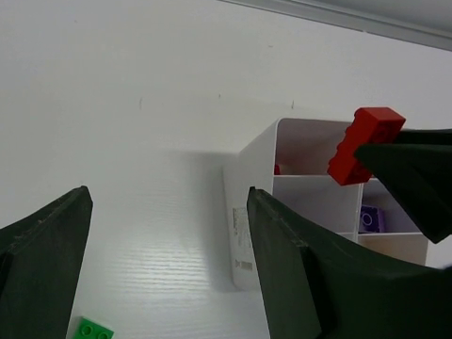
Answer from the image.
how far sideways is the purple brick at [372, 216] from the tool tip
Don't use digits.
two hundred twenty-four millimetres right
How far ahead of the fingertips is the purple brick at [372, 216], measured along the gripper's pointing direction? Don't use digits.
one hundred thirty millimetres
